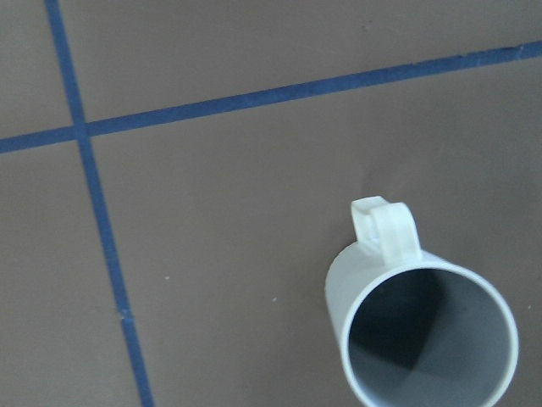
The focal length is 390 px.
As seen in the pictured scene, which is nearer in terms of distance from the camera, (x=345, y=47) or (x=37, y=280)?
(x=345, y=47)

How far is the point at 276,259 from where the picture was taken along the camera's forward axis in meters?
0.280

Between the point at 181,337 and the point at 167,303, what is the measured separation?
2.7 cm

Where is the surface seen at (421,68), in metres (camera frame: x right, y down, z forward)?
(0.101, -0.093, 0.266)

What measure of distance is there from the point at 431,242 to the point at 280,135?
130 millimetres

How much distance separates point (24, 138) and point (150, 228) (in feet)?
0.357

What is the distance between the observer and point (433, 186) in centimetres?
27.3

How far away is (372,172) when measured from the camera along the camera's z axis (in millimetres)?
273

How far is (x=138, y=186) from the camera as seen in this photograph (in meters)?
0.279

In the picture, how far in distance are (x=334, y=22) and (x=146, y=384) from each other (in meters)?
0.291

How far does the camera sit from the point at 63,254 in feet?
0.935

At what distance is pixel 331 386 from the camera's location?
0.288m

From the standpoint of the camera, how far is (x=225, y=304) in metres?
0.285

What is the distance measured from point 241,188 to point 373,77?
11.7 centimetres

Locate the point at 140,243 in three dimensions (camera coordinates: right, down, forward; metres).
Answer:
(-0.094, 0.027, 0.282)

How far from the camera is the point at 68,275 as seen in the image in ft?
0.939

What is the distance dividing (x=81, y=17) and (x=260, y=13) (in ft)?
0.403

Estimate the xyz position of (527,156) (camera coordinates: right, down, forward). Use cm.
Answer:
(17.5, -3.4, 26.9)

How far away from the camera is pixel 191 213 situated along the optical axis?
27.9 centimetres
